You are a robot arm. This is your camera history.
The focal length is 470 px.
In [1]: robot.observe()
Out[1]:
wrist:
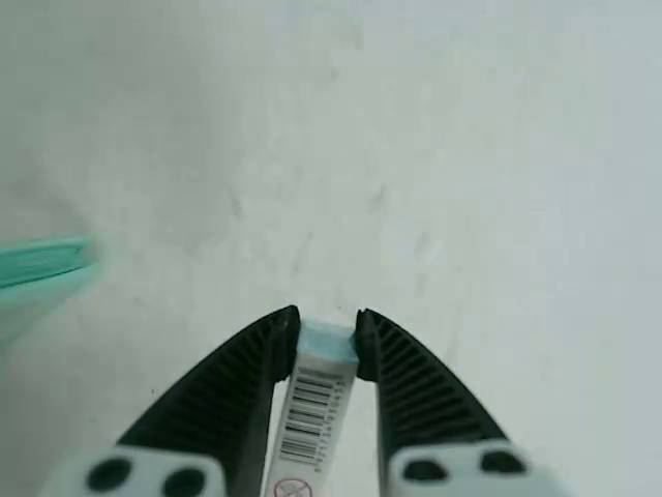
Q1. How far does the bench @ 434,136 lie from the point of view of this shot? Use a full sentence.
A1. Measured from the camera, the bench @ 434,136 is 246 mm away.

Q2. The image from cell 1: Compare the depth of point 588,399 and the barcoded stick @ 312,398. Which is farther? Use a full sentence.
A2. When point 588,399 and the barcoded stick @ 312,398 are compared by camera distance, the farther is point 588,399.

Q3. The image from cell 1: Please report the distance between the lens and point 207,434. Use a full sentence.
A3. The z-distance from the camera to point 207,434 is 86 mm.

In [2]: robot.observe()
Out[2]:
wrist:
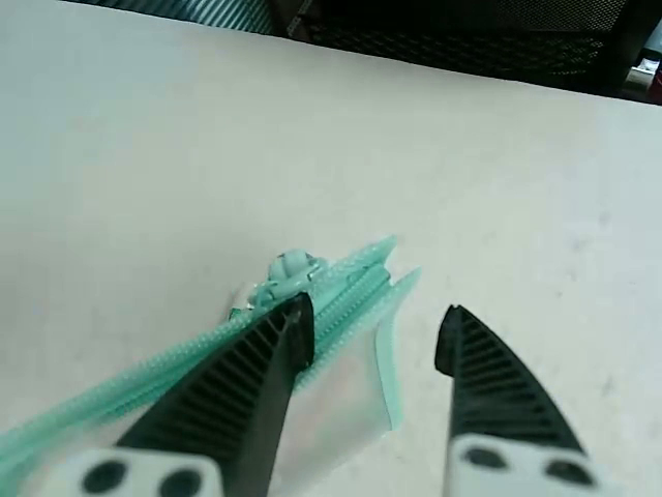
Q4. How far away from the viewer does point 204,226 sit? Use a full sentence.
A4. From the viewpoint of this photo, point 204,226 is 294 mm away.

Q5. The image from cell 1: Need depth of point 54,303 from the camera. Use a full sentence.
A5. Relative to the camera, point 54,303 sits at a depth of 253 mm.

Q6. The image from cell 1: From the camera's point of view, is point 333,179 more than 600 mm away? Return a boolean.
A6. False

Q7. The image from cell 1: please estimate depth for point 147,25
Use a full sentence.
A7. Point 147,25 has a depth from the camera of 228 mm.

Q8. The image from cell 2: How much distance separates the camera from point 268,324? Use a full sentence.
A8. Seen from the camera, point 268,324 lies at a depth of 120 mm.

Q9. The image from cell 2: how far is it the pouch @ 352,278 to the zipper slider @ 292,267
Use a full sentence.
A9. The actual distance between the pouch @ 352,278 and the zipper slider @ 292,267 is close to 22 mm.

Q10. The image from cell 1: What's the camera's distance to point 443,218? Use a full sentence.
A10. Judging by eye, point 443,218 is 256 mm from the camera.

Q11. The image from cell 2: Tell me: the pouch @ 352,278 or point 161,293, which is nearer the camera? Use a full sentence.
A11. Out of the pouch @ 352,278 and point 161,293, closest to the camera is the pouch @ 352,278.

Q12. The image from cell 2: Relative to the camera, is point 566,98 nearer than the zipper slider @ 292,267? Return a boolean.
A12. False

